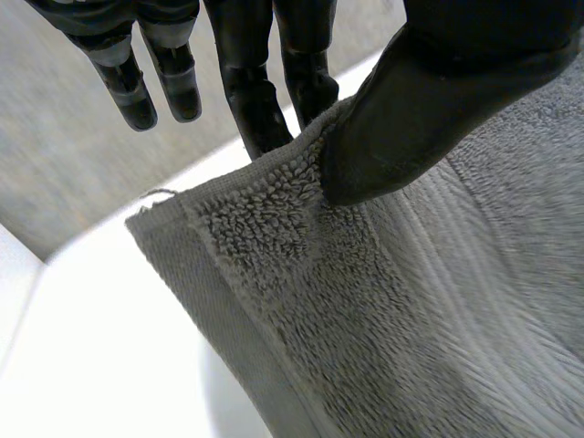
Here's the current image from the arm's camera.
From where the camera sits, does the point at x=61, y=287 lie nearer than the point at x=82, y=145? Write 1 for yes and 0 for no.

1

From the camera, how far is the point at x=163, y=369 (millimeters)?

Close to 303 mm.

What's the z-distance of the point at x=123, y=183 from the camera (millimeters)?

The depth is 604 mm.

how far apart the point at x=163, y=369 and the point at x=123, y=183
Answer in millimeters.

Estimated: 397 mm.

